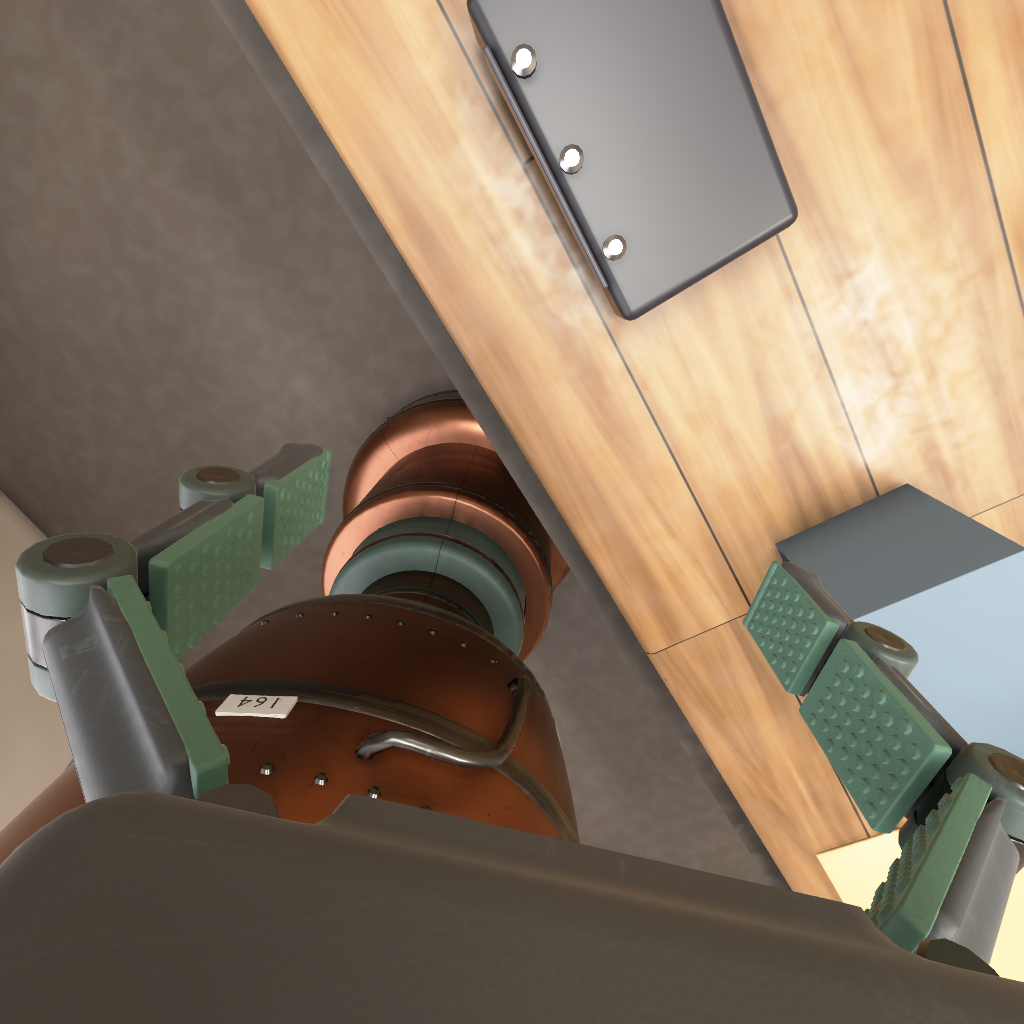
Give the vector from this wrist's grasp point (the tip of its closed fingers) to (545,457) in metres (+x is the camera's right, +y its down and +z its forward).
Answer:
(0.019, -0.058, 0.316)

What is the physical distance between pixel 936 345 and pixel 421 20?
0.454 meters

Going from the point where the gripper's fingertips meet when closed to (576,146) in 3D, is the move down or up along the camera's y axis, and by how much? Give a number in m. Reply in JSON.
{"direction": "up", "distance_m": 0.240}

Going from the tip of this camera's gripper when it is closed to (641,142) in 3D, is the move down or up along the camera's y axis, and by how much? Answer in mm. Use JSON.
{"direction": "up", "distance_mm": 244}

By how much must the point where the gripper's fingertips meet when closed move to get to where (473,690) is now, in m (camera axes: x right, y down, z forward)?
(-0.041, 0.131, 0.253)

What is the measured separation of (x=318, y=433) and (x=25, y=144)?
76.9cm

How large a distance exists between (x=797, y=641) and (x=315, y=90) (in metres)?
0.472

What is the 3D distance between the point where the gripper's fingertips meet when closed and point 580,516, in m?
0.341

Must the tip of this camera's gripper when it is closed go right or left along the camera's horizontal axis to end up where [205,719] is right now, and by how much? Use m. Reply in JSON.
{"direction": "left", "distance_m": 0.049}

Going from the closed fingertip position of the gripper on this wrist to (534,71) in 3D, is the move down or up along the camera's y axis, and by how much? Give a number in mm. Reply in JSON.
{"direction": "up", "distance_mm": 280}

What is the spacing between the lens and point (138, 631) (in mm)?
79

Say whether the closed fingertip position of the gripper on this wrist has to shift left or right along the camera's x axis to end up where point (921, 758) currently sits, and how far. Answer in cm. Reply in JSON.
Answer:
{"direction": "right", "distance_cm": 6.7}

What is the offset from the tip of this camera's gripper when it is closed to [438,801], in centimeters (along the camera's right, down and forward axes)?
(-5.3, 15.6, 13.8)

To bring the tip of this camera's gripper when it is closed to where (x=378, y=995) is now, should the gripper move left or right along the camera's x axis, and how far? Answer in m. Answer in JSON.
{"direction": "left", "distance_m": 0.019}

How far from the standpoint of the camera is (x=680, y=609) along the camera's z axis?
21.21 inches

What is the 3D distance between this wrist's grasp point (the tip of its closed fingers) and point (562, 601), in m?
1.257

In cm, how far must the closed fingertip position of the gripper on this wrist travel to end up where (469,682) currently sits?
29.4

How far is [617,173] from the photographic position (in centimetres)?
35.2

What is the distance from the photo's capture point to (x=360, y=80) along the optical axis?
0.386 m

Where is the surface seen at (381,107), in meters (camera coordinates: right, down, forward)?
(-0.095, -0.293, 0.392)
